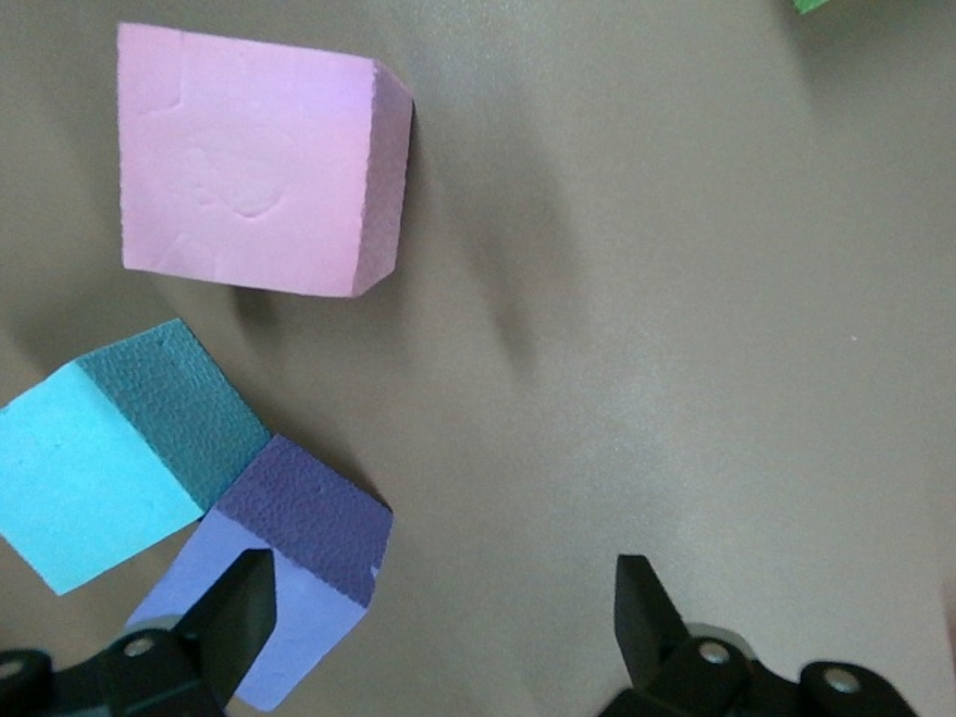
1. how far r the fingers from the pink block at <256, 166>
(in millimeters) Digits only.
124
2. what's the forward distance to the purple block at <286, 574> from the fingertips along the approach axis
(in millimeters) Digits only.
19
3. left/right distance from the fingertips to the purple block at <286, 574>
(in millimeters)
53 left
